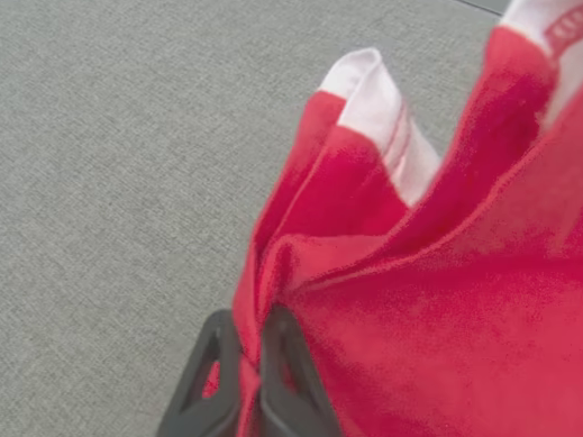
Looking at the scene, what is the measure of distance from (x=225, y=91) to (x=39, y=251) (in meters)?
0.112

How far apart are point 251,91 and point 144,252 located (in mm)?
92

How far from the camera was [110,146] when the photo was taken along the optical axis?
10.07 inches

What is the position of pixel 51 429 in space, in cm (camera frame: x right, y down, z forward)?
(-9.0, 7.9, 19.2)

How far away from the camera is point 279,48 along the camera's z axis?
0.276m

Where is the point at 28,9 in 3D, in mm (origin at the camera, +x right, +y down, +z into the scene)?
(-155, -123, 323)

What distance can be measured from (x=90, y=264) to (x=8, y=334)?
44 millimetres

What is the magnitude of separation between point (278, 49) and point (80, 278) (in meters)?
0.143

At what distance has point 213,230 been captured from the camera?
0.224 meters

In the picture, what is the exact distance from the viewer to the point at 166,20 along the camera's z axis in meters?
0.299

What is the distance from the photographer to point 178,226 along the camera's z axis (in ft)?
0.746

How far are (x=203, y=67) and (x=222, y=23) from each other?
0.108 ft

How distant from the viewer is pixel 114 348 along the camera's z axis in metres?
0.204

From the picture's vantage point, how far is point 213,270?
214 millimetres

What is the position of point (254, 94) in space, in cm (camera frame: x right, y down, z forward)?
(-1.8, -5.7, 26.1)

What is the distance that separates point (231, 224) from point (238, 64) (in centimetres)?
9.1

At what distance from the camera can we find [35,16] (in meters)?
0.318

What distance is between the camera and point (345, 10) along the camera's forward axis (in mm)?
288
